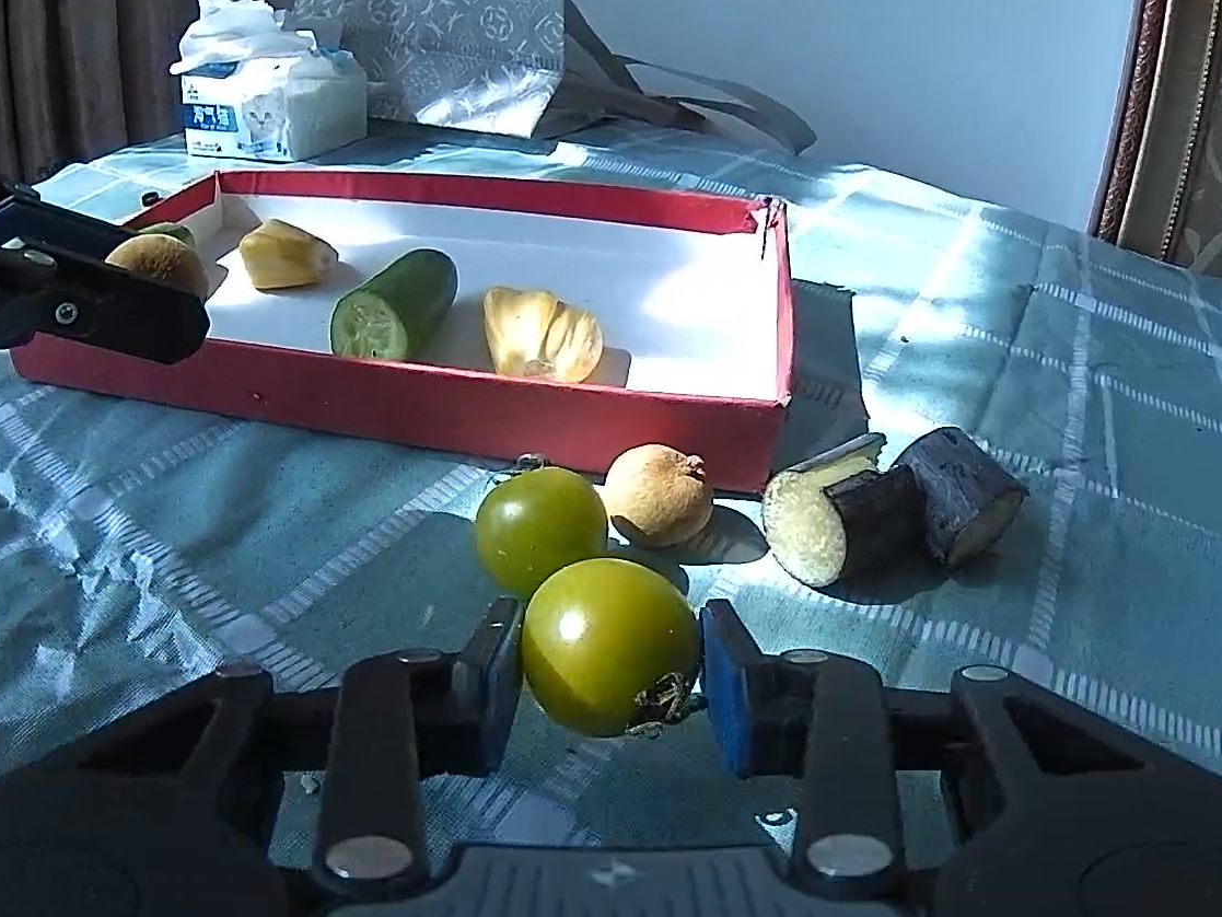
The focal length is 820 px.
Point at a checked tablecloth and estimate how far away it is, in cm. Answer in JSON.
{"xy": [1166, 568], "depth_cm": 23.2}
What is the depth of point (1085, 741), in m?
0.070
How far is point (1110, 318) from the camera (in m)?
0.410
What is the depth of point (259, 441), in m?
0.266
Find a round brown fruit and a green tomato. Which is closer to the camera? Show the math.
Round brown fruit: pixel (660, 495), depth ≈ 22.2 cm
Green tomato: pixel (611, 645), depth ≈ 12.3 cm
Depths: 12.3 < 22.2
Closer: green tomato
